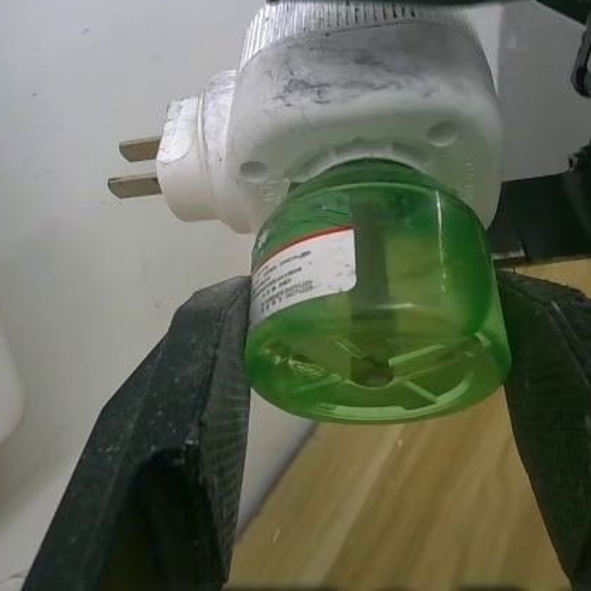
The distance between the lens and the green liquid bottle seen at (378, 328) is 0.072 meters.
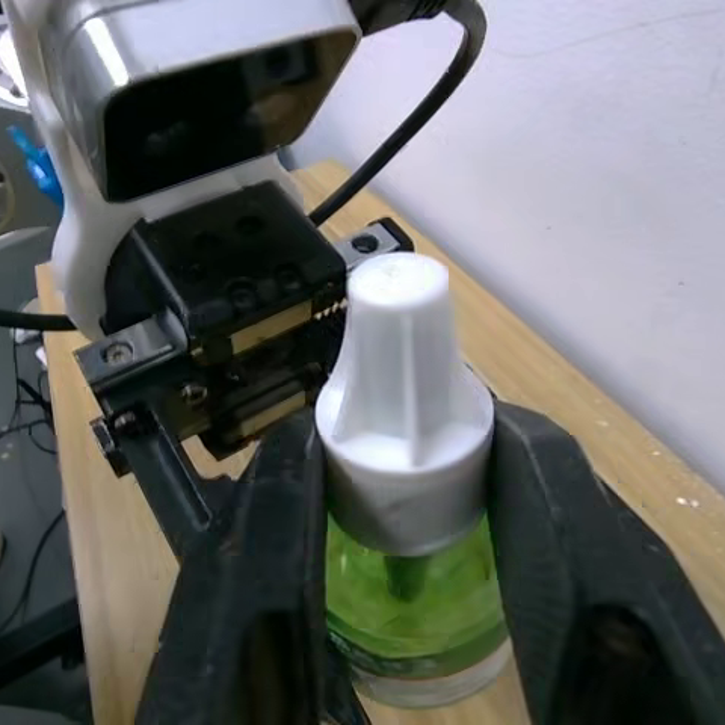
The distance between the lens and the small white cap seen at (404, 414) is 0.078 meters.
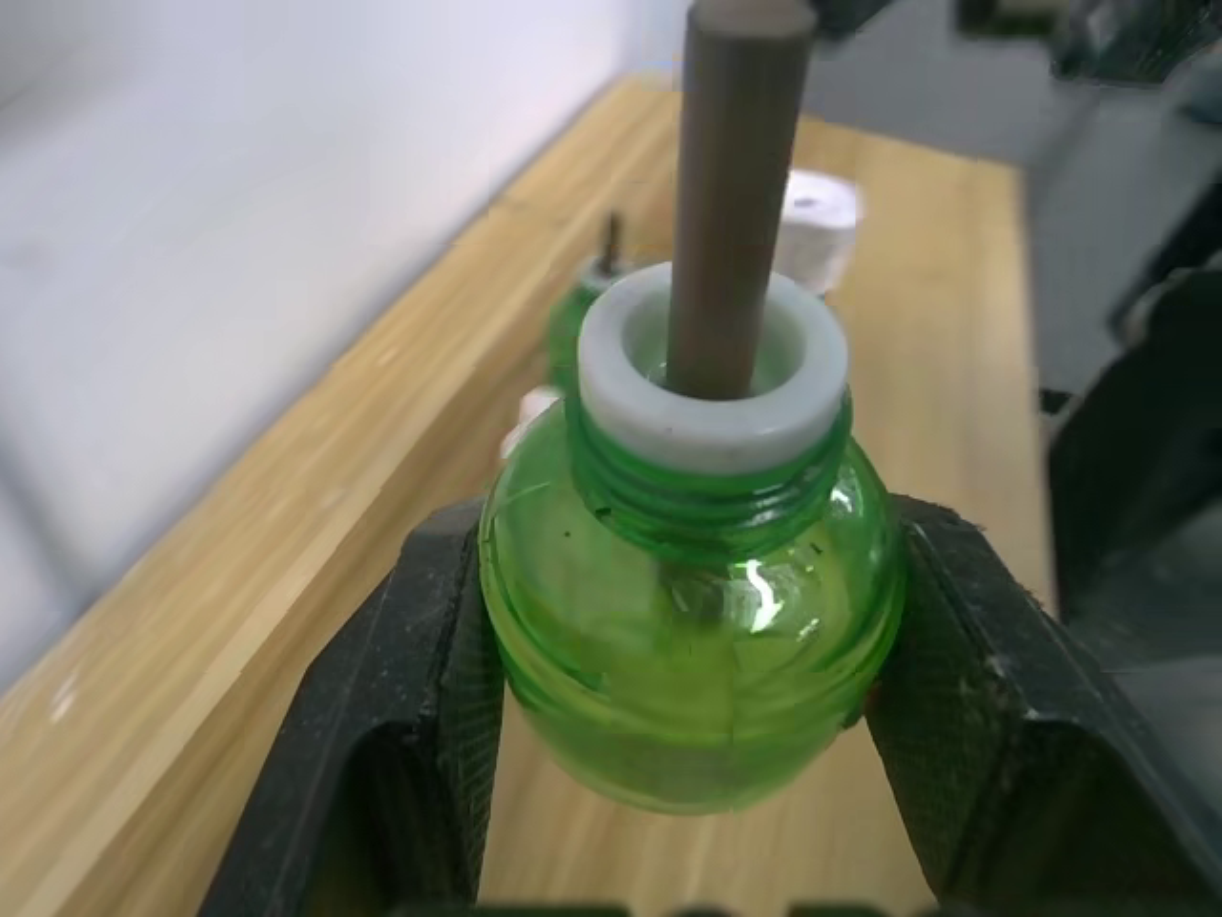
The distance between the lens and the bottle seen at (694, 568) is 0.065 meters.
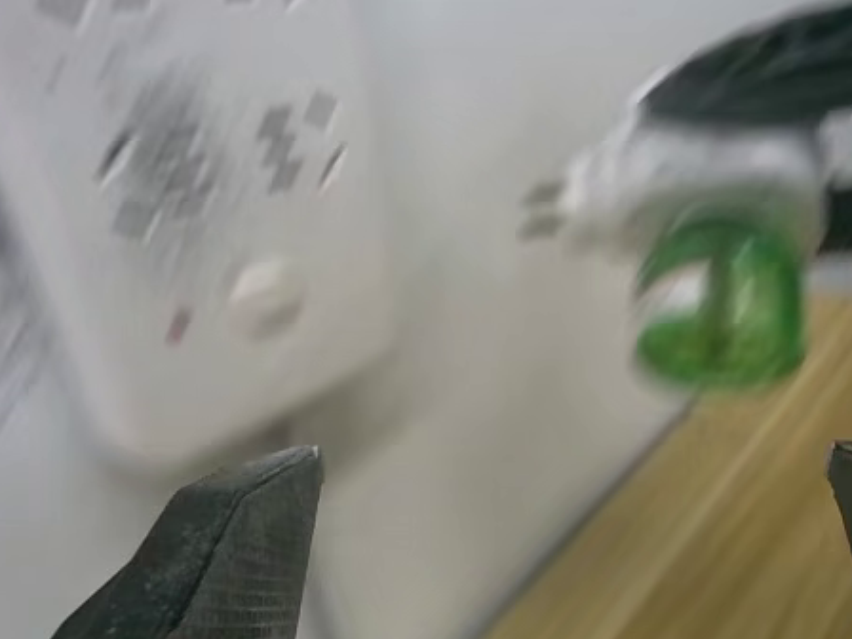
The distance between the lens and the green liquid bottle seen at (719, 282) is 0.178 meters.
